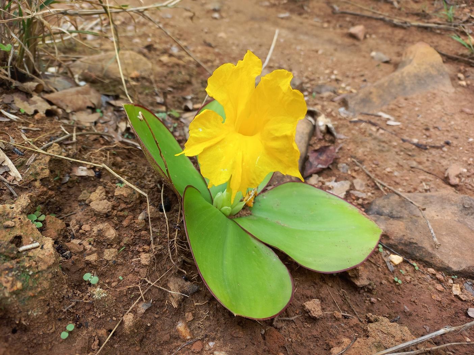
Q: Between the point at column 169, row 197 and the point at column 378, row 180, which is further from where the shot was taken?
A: The point at column 378, row 180
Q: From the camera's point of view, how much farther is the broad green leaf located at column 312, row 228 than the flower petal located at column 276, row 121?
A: Approximately 55 mm
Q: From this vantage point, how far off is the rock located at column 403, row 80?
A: Approximately 434 mm
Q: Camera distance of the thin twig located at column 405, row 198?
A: Approximately 328 mm
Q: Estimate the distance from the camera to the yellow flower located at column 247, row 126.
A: Approximately 244 mm
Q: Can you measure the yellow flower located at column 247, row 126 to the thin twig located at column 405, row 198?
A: Approximately 155 mm
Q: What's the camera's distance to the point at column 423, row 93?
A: Approximately 427 mm
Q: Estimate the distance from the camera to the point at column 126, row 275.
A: Approximately 246 mm
